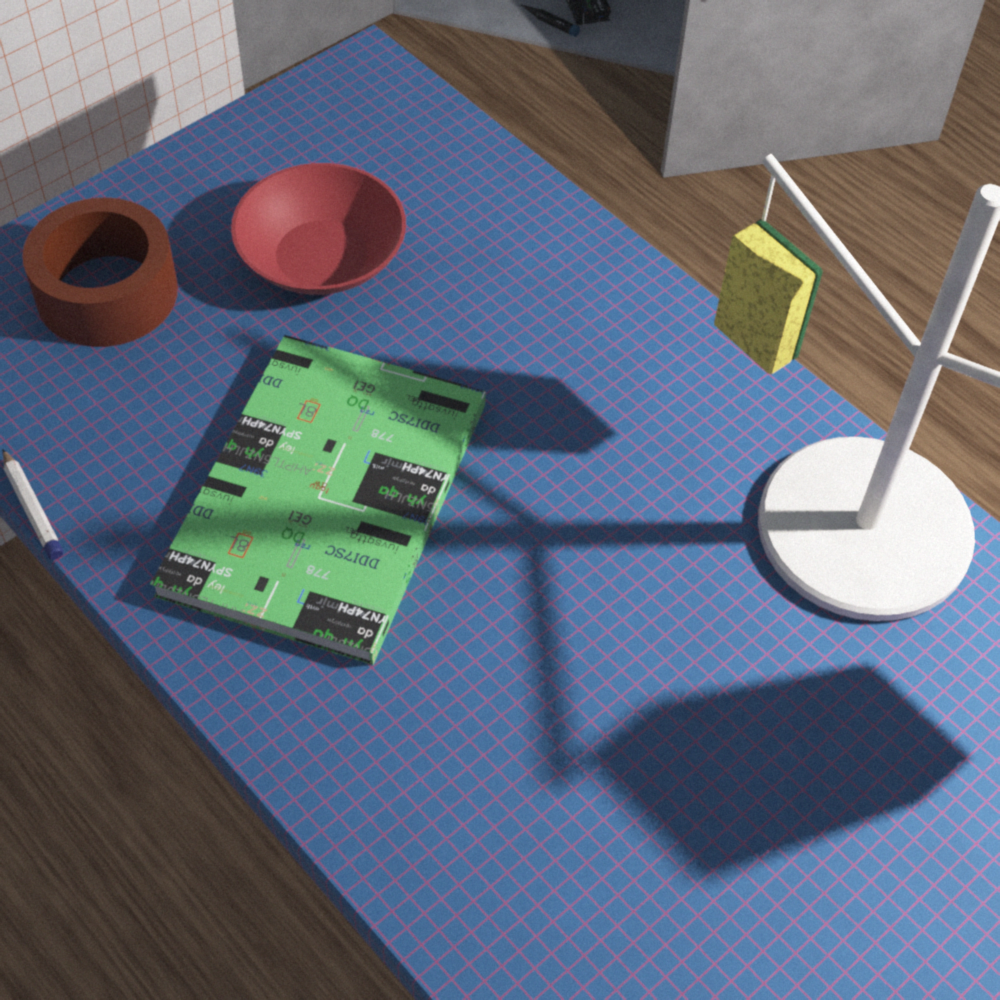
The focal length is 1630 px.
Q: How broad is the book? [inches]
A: 6.2 in
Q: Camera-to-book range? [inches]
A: 43.4 in
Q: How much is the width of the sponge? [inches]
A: 2.4 in
